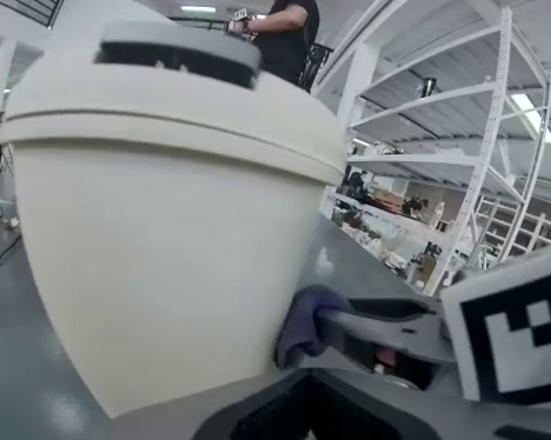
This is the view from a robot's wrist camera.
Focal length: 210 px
Q: Which object has the greater depth, the cloth at pixel (304, 326) or the spot at (409, 287)?
A: the spot at (409, 287)
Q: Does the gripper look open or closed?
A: The gripper looks closed.
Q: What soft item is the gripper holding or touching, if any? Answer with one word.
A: Cloth
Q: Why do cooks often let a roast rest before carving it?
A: Resting helps the meat keep more of its juices when it is cut.
Q: Tell me how far into the scene the spot at (379, 279) sits, measured from the camera.
A: approximately 0.974 metres
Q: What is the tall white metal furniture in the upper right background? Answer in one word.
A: Shelves
